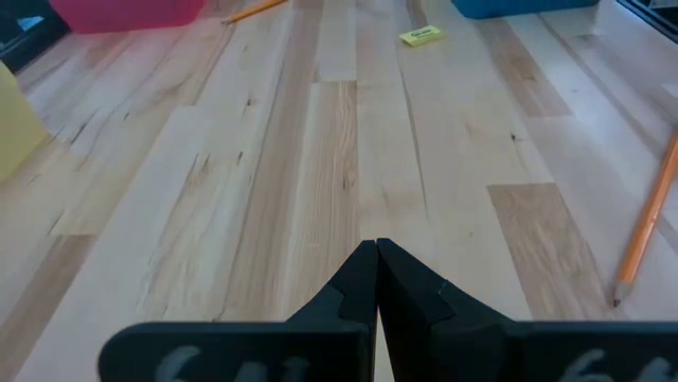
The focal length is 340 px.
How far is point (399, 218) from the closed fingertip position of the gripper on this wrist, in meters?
0.114

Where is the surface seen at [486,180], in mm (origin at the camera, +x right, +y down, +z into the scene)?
(99, -9, 236)

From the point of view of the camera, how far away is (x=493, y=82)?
31.7 cm

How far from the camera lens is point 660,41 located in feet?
1.125

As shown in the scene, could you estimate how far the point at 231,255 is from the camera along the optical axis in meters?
0.211

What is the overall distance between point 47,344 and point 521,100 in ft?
1.213

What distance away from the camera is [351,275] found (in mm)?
78

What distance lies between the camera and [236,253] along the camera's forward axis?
0.695 feet

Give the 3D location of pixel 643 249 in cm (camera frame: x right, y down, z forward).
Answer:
(17.0, 3.1, 19.1)

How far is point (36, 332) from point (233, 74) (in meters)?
0.273

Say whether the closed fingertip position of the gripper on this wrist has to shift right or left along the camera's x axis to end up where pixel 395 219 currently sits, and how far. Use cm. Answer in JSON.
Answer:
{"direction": "right", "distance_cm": 2.4}

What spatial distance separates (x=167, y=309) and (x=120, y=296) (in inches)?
1.29

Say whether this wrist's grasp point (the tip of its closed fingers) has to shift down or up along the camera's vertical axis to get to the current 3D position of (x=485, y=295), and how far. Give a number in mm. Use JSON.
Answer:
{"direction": "down", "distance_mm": 35}

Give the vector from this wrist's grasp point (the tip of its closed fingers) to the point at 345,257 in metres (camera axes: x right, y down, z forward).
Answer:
(-0.008, 0.018, 0.095)

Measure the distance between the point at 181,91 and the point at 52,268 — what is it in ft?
0.664

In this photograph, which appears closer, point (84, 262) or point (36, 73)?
point (84, 262)

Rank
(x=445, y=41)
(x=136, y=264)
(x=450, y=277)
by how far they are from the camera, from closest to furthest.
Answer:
1. (x=450, y=277)
2. (x=136, y=264)
3. (x=445, y=41)

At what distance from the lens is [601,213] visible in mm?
211

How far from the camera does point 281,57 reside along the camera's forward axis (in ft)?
1.247

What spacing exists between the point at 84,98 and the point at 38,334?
0.263m

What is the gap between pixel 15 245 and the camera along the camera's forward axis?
0.228 m

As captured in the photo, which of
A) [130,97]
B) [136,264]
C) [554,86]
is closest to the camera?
[136,264]

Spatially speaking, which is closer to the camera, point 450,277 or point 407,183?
point 450,277

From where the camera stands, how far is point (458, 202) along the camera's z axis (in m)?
0.225

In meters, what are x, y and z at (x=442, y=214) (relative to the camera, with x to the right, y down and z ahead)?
(0.064, 0.013, 0.220)

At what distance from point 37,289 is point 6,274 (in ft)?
0.094
